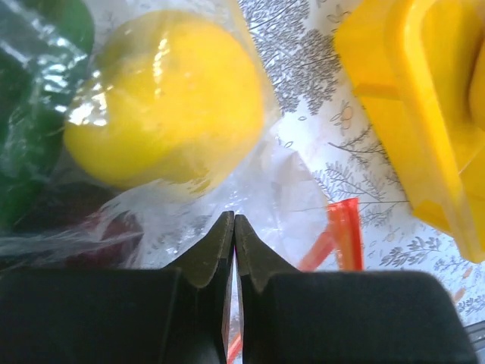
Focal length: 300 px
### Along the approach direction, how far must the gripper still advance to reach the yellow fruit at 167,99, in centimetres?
0.8 centimetres forward.

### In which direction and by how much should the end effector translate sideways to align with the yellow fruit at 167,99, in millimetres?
Roughly 23 millimetres left for the yellow fruit at 167,99.

